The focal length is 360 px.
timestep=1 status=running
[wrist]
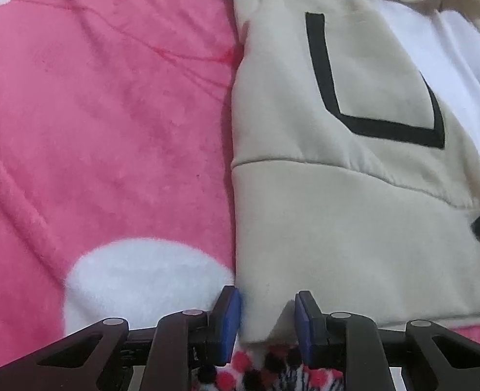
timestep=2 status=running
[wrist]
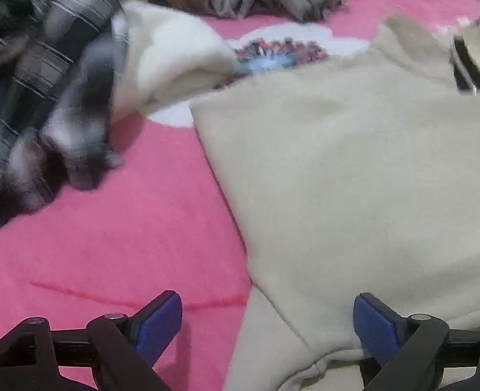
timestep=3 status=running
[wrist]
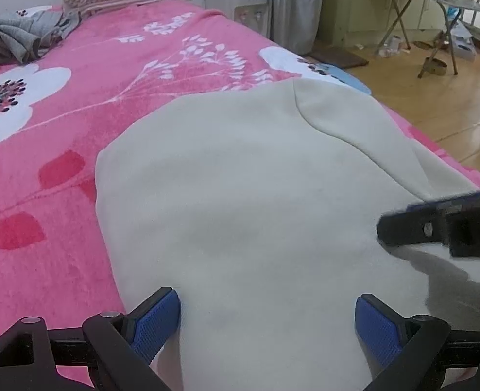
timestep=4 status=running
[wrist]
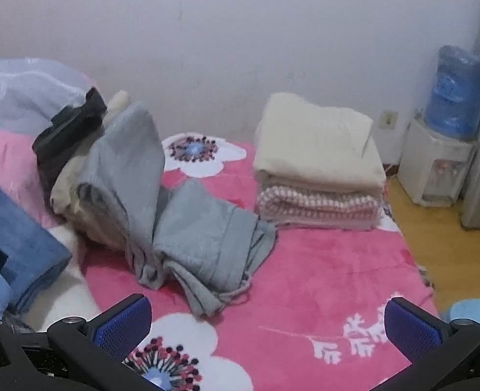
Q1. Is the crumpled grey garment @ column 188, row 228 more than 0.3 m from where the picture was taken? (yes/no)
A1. yes

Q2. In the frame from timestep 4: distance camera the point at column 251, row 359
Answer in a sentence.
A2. The point at column 251, row 359 lies at roughly 0.469 m from the camera.

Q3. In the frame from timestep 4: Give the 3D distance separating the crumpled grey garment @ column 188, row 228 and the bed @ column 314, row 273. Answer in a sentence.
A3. The distance of the crumpled grey garment @ column 188, row 228 from the bed @ column 314, row 273 is about 0.224 m.

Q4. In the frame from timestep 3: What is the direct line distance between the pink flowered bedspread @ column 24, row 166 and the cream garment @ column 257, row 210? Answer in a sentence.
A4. The real-world distance between the pink flowered bedspread @ column 24, row 166 and the cream garment @ column 257, row 210 is approximately 0.252 m.

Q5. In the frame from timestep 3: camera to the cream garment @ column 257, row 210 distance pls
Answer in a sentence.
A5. Measured from the camera, the cream garment @ column 257, row 210 is 0.191 m away.

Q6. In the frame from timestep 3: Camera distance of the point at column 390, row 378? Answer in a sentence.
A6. Seen from the camera, the point at column 390, row 378 lies at a depth of 0.064 m.

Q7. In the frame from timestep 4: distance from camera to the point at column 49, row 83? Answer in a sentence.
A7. The scene depth at the point at column 49, row 83 is 0.637 m.

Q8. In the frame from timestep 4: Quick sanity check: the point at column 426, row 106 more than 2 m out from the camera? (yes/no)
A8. no

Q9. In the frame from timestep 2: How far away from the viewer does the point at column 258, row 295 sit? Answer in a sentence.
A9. The point at column 258, row 295 is at a depth of 0.159 m.

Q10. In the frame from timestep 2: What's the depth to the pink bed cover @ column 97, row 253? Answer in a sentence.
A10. Seen from the camera, the pink bed cover @ column 97, row 253 lies at a depth of 0.202 m.

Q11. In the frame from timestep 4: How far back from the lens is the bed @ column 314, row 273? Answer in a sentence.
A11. The z-distance from the camera to the bed @ column 314, row 273 is 0.596 m.

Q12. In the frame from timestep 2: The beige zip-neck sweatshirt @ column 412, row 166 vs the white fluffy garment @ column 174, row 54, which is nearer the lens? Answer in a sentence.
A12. Of the beige zip-neck sweatshirt @ column 412, row 166 and the white fluffy garment @ column 174, row 54, the one in front from the camera's view is the beige zip-neck sweatshirt.

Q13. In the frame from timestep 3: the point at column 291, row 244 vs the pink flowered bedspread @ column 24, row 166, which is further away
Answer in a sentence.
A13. Of the point at column 291, row 244 and the pink flowered bedspread @ column 24, row 166, the one farther from the camera is the pink flowered bedspread @ column 24, row 166.

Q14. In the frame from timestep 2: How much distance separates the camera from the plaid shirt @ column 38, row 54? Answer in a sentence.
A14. The range from the camera to the plaid shirt @ column 38, row 54 is 0.225 m.

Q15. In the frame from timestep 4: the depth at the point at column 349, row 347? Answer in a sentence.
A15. The depth of the point at column 349, row 347 is 0.475 m.

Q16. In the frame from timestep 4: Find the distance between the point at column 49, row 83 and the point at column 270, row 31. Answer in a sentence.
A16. Going straight from the point at column 49, row 83 to the point at column 270, row 31 covers 1.067 m.

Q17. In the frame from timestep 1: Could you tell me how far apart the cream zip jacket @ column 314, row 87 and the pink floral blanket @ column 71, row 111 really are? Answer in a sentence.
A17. Taking depth into account, the cream zip jacket @ column 314, row 87 and the pink floral blanket @ column 71, row 111 are 0.134 m apart.

